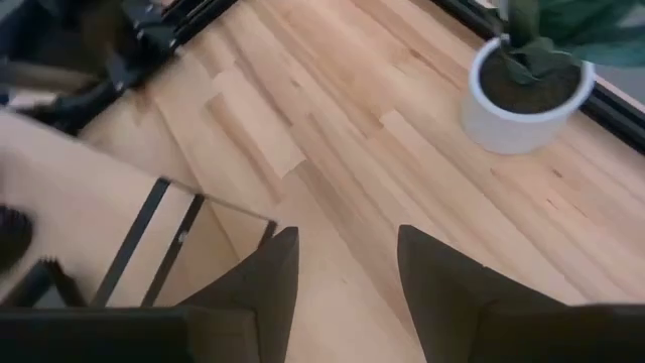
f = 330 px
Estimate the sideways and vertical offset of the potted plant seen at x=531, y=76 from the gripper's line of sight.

16.0 cm to the right, then 4.6 cm up

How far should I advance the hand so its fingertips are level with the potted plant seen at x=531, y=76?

18.1 cm

